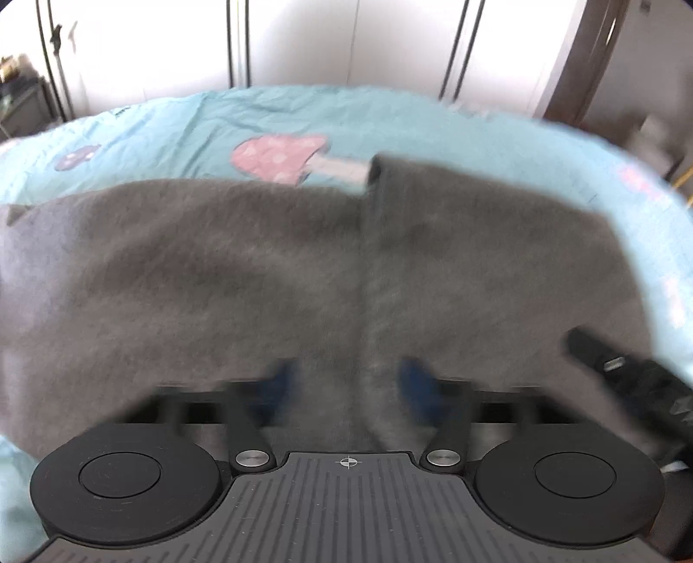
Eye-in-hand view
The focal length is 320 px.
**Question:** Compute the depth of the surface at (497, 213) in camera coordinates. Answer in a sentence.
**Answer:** The surface at (497, 213) sits about 25 centimeters away.

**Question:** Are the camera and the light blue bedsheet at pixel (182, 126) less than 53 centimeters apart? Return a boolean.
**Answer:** true

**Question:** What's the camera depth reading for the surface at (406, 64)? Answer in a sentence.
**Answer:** It's about 97 centimeters away.

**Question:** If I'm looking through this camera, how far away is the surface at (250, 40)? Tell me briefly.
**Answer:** Roughly 85 centimeters.

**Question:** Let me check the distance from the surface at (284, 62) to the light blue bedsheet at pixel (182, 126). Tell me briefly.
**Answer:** Close to 84 centimeters.

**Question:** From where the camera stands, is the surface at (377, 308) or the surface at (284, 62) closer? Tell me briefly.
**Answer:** Should be the surface at (377, 308).

